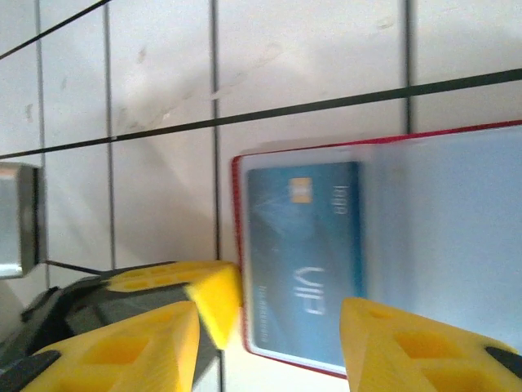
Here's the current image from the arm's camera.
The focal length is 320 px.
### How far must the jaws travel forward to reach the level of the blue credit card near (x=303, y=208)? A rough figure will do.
2 inches

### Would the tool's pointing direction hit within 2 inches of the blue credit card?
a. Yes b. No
a

